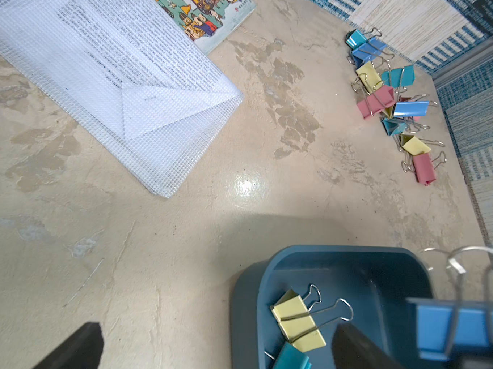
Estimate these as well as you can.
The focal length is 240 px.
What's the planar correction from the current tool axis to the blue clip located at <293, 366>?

Right: 6.5 cm / down: 14.0 cm

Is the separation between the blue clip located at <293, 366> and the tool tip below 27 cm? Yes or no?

Yes

